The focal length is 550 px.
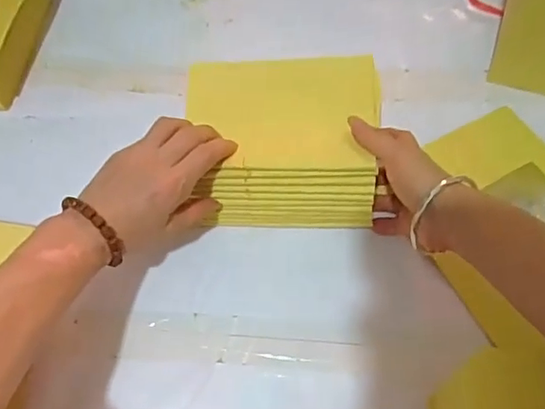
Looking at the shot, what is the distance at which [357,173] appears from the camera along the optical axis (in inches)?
16.57

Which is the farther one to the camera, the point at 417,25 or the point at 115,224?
the point at 417,25

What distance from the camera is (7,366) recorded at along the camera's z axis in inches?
11.88

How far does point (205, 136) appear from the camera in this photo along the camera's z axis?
41.9 cm

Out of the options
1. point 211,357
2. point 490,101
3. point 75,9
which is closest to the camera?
point 211,357

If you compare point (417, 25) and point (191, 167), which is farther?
point (417, 25)

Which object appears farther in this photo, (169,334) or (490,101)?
(490,101)

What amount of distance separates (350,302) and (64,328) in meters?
0.243

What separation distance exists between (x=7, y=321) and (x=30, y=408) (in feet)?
0.553

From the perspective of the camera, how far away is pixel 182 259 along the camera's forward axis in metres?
0.489

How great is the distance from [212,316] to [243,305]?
1.08 inches

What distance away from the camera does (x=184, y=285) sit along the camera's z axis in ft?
1.568

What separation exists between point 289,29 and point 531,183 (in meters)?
0.294

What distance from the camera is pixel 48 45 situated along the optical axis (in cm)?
61.5

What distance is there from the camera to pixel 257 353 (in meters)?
0.452

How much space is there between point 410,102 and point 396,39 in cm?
8.6

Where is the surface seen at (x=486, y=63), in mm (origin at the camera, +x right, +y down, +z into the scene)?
(223, -147, 571)

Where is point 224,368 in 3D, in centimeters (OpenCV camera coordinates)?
(-3.9, 13.4, 44.8)

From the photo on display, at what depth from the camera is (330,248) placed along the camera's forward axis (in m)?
0.484

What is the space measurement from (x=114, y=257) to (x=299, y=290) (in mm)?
162

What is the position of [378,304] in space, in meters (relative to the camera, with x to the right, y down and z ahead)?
(0.091, 0.085, 0.467)

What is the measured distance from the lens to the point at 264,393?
0.442m

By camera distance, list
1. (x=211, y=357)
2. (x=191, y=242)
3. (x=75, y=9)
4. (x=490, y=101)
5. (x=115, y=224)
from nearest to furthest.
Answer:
(x=115, y=224) → (x=211, y=357) → (x=191, y=242) → (x=490, y=101) → (x=75, y=9)
